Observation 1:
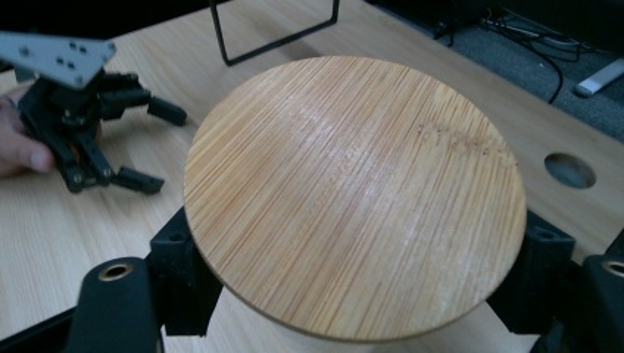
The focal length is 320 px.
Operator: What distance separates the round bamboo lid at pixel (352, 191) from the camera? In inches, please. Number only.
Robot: 2.8
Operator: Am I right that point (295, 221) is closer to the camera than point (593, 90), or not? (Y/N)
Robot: Y
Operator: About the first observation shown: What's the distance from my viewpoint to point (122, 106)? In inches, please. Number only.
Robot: 13.4
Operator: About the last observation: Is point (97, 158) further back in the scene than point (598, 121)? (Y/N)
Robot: N
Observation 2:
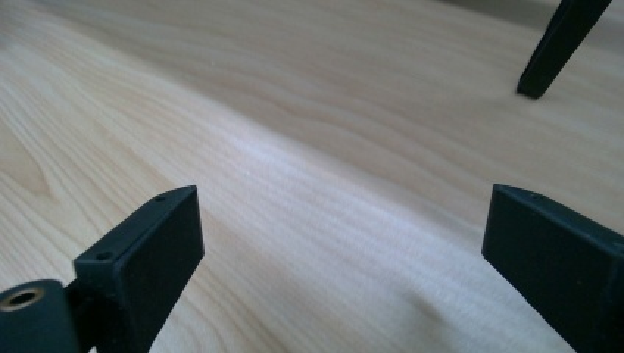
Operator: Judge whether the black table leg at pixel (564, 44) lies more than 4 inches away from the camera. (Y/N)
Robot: Y
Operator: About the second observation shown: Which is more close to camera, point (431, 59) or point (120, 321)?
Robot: point (120, 321)
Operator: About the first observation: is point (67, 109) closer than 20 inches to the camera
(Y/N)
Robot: Y
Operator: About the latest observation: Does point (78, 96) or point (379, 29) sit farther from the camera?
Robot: point (379, 29)
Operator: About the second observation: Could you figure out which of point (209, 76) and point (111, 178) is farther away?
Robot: point (209, 76)
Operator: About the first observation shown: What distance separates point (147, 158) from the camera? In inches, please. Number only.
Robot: 14.5
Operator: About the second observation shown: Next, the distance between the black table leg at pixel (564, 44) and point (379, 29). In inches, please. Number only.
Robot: 5.1
